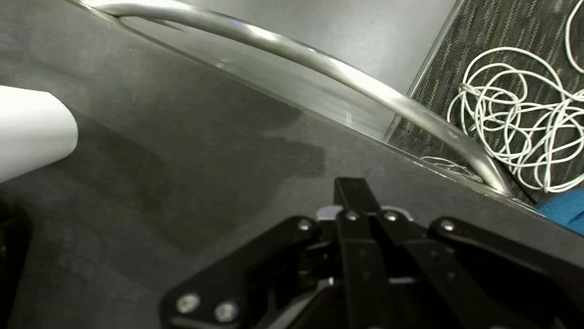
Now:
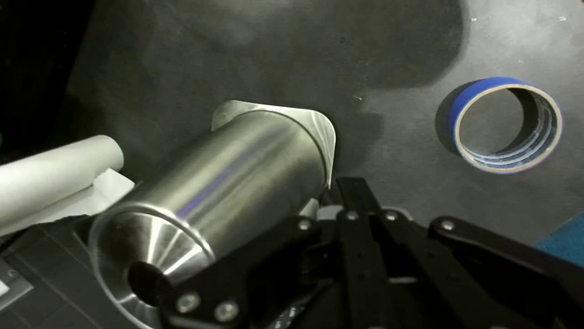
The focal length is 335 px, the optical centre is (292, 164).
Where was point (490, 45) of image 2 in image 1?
hidden
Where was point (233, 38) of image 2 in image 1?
hidden
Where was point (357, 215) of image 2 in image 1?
on the gripper
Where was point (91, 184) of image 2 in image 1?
out of view
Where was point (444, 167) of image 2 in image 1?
out of view
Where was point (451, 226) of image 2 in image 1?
on the gripper
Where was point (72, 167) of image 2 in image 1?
out of view
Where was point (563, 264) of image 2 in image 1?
on the gripper
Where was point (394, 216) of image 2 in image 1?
on the gripper
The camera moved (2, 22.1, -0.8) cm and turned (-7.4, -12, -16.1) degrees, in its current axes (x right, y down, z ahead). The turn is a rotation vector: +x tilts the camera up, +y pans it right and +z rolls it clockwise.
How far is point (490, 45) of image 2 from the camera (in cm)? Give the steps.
Same point in image 1: hidden, so can't triangulate
Depth: about 32.7 cm
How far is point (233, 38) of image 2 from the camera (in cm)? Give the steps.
Same point in image 1: hidden, so can't triangulate
Depth: about 40.1 cm
